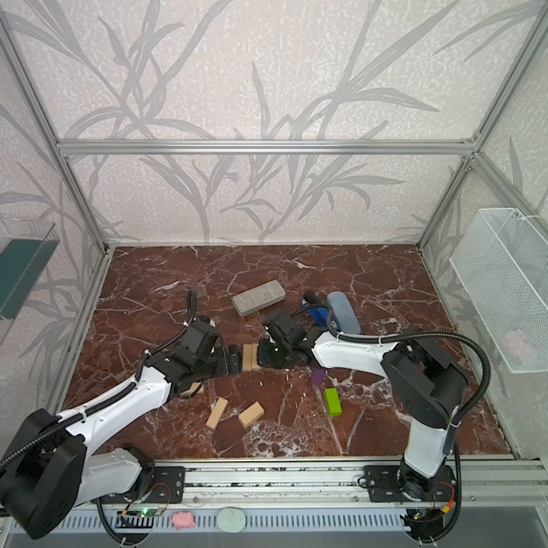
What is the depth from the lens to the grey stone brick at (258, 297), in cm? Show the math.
Edge pixels: (234, 308), (283, 286)
Actual size ≈ 17.1 cm
Size in the image = sqrt((283 - 234)^2 + (308 - 286)^2) = 54 px
Focal length ≈ 340 px
Depth = focal length * actual size / size in the image = 340 * 17.1 / 54 = 107.7 cm
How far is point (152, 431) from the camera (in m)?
0.83
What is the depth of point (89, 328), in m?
1.02
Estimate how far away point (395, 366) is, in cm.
49.4
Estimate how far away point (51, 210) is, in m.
0.98
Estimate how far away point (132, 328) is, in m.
1.02
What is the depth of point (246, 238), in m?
1.26
